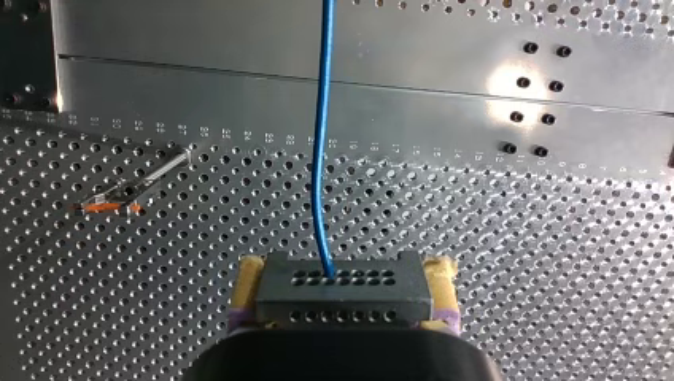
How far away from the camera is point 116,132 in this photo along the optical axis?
44.4 cm

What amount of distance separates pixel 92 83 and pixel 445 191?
340mm

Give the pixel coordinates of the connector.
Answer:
(345, 289)

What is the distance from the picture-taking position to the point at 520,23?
1.375ft

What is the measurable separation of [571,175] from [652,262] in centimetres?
13.4

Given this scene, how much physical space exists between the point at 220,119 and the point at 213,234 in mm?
114

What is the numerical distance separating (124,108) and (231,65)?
0.11 m

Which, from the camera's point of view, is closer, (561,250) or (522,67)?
(522,67)

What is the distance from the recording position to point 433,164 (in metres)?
0.46

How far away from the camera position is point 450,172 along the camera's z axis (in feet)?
1.51

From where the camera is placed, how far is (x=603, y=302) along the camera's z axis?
1.661 ft

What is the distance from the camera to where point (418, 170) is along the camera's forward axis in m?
0.46

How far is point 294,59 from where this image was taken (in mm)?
426

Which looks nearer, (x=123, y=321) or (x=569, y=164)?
(x=569, y=164)

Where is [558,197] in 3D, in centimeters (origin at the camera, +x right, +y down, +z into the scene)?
(21.4, -0.6, 46.9)

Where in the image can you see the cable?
(320, 159)

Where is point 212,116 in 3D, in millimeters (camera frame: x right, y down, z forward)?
(-117, -80, 441)

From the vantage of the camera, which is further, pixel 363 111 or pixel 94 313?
pixel 94 313

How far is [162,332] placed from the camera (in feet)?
1.67
